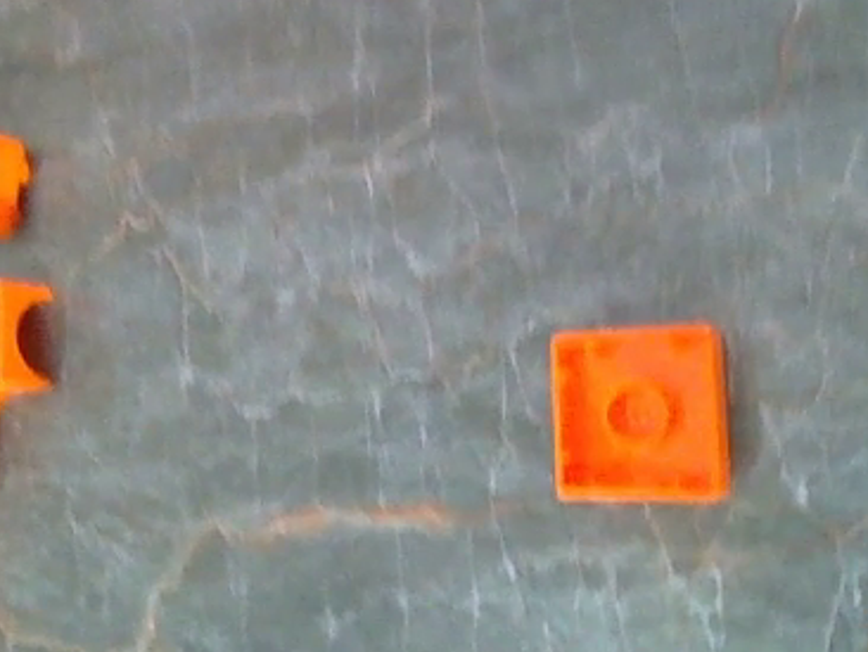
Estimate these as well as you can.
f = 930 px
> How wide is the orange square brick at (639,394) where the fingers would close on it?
The orange square brick at (639,394) is approximately 3.3 cm in width.
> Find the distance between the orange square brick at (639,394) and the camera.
The orange square brick at (639,394) is at a depth of 18.0 cm.
